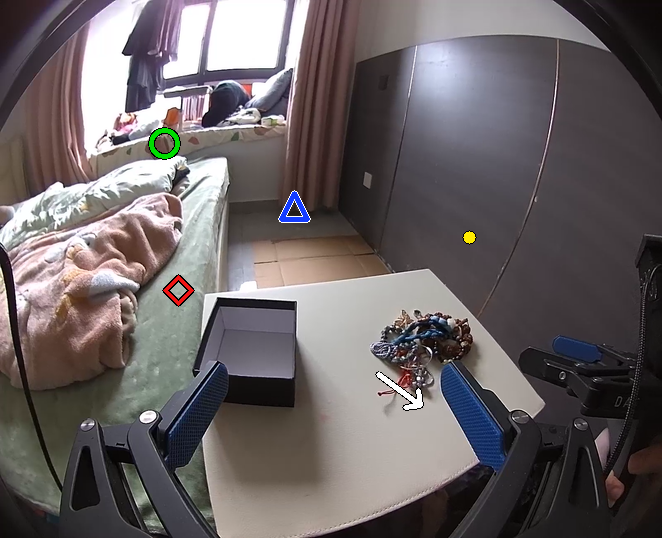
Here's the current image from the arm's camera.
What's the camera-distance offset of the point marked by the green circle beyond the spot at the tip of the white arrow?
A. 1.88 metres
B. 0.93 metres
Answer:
B
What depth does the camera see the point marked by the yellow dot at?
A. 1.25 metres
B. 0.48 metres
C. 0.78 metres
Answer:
C
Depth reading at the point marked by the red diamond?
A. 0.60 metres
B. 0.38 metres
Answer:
B
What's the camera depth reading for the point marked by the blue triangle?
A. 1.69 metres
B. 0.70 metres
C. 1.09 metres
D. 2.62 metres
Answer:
A
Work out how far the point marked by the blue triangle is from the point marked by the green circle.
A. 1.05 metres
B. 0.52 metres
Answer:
A
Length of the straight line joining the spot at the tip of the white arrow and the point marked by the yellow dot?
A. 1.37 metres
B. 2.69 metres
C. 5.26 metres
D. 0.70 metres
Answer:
D
